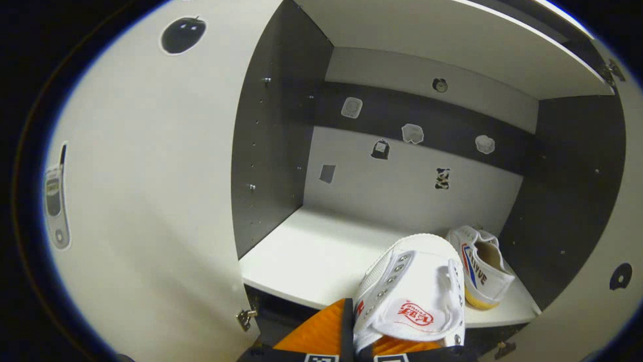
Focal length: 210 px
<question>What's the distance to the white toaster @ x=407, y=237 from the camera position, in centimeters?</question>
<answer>white toaster not found</answer>
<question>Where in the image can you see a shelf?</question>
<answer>x=510, y=311</answer>
